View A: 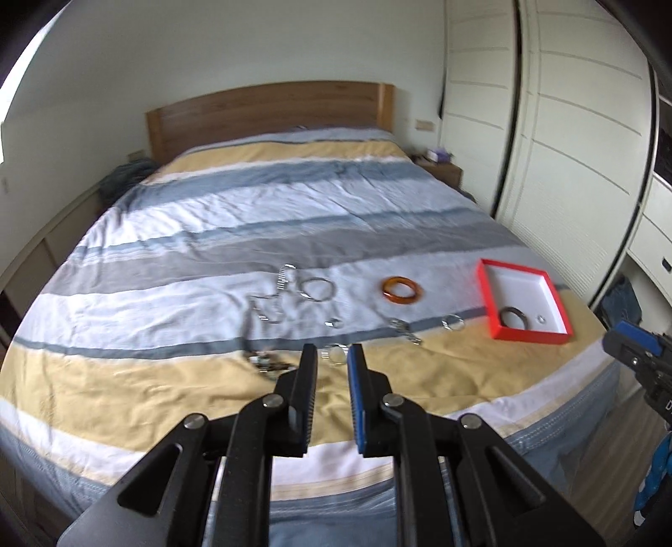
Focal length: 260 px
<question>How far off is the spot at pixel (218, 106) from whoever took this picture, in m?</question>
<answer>1.35 m</answer>
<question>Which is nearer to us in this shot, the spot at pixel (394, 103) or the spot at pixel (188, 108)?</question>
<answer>the spot at pixel (188, 108)</answer>
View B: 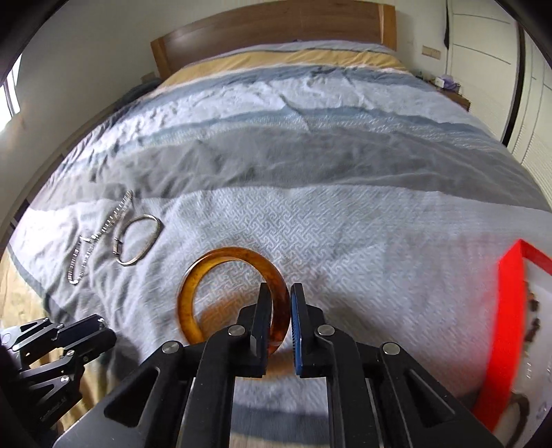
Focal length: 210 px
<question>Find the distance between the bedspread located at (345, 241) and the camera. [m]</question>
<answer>0.15 m</answer>
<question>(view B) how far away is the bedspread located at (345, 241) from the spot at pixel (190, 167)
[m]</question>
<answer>0.22 m</answer>
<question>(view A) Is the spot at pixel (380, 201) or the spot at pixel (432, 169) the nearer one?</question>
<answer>the spot at pixel (380, 201)</answer>
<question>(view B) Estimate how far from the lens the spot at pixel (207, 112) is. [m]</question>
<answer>0.43 m</answer>
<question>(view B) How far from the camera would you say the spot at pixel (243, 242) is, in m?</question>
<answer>0.17 m</answer>
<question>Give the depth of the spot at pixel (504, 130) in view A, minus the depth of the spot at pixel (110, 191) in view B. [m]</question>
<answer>0.88 m</answer>
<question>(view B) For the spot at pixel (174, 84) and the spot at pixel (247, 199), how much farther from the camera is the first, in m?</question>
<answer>0.71 m</answer>
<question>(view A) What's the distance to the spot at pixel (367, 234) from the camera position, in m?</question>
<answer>0.66 m</answer>
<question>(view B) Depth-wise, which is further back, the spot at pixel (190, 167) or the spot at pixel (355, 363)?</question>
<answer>the spot at pixel (190, 167)</answer>
